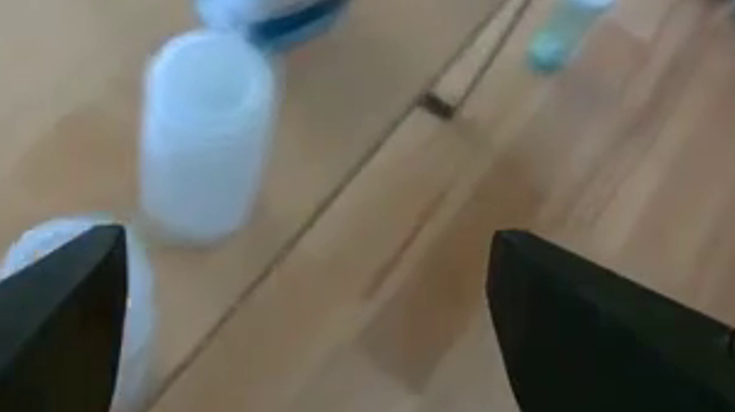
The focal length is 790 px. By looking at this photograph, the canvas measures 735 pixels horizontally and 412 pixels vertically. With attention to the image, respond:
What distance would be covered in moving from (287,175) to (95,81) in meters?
0.071

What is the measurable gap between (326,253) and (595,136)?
0.597 feet

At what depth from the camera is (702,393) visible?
71 mm

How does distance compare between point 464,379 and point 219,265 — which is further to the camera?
point 464,379

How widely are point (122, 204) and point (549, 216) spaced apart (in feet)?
0.900

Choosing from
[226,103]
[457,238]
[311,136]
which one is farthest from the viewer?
[457,238]

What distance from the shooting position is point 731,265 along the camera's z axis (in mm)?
458

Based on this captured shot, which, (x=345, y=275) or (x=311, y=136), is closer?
(x=311, y=136)

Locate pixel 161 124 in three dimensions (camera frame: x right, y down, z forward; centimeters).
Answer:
(-5.0, -2.0, 18.5)

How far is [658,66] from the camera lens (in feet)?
1.695

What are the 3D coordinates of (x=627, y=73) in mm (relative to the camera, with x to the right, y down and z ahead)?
(158, -83, 507)

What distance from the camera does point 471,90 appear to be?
1.549 feet

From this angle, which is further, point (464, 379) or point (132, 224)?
point (464, 379)

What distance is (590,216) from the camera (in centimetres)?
45.2

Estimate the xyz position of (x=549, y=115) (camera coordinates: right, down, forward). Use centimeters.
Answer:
(10.5, -5.4, 47.8)

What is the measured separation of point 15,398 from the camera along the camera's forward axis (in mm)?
65

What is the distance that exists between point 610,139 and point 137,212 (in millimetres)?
328

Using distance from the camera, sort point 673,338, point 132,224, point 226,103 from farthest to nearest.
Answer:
point 132,224 > point 226,103 > point 673,338

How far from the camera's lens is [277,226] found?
0.785ft

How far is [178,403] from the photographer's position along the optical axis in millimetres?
351

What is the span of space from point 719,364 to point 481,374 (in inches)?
12.89

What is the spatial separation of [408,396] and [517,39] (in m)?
0.238

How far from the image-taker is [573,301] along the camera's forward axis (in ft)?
0.293
